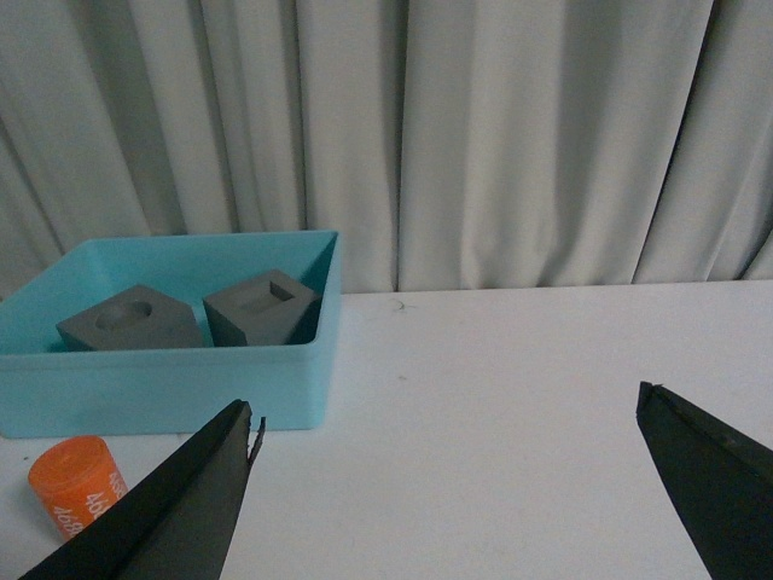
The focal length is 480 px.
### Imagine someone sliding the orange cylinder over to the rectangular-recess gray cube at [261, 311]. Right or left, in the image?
Right.

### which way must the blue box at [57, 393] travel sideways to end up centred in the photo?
Right.

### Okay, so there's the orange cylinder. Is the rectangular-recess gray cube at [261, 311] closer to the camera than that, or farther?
Farther.

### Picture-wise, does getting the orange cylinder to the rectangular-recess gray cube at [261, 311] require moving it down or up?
Up.

